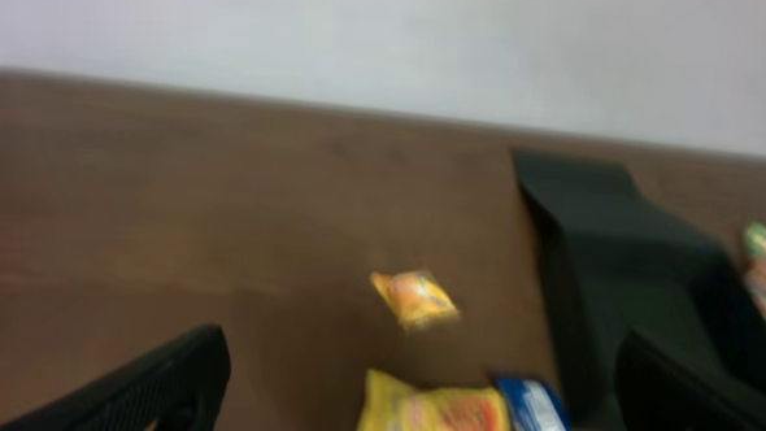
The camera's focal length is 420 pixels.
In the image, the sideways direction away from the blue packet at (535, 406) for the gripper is left.
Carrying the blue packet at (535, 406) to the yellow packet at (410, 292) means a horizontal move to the left in the frame.
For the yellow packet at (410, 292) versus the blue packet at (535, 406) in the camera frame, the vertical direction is up.
